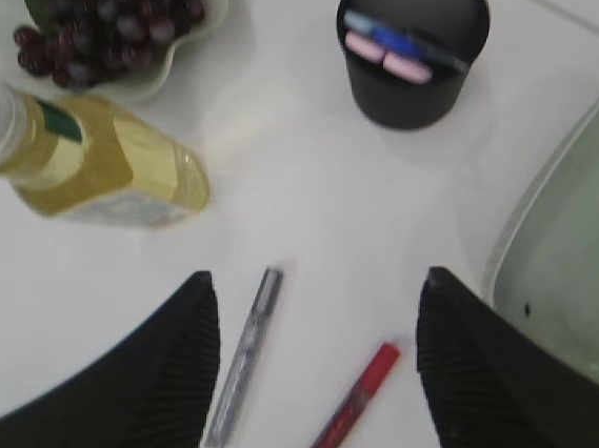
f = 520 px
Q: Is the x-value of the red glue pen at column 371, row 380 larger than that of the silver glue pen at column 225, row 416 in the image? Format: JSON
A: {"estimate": "yes"}
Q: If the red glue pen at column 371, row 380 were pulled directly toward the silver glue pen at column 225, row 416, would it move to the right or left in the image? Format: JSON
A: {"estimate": "left"}
